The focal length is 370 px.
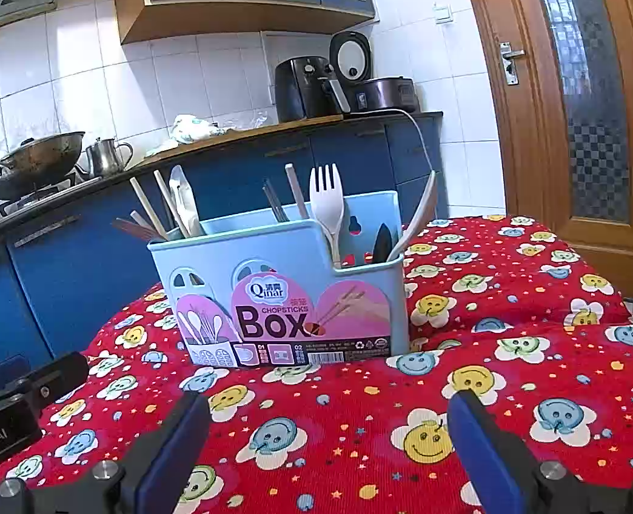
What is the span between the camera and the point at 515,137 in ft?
4.217

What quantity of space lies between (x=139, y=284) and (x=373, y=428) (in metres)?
0.727

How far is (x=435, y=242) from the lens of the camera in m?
0.453

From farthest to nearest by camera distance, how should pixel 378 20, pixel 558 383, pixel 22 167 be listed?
pixel 378 20 > pixel 22 167 > pixel 558 383

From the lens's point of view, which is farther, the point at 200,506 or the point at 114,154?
the point at 114,154

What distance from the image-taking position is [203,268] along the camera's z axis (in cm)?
26.1

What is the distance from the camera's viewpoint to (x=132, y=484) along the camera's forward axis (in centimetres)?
6.2

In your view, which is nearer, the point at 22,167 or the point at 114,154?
the point at 22,167

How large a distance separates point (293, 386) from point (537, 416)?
15.5cm

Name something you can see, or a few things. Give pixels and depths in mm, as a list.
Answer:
- white plastic fork (327, 202): 286 mm

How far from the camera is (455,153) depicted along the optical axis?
60.50 inches

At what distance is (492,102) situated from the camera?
1.324m

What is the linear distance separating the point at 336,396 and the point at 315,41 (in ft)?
6.066

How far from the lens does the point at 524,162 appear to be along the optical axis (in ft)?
4.259

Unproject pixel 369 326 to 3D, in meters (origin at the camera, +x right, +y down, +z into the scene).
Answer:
(0.036, 0.047, 0.251)

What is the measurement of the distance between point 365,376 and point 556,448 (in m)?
0.131

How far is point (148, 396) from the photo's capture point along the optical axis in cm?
25.6

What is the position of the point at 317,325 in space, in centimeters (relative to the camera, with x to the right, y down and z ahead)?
(0.1, 4.8, 25.6)
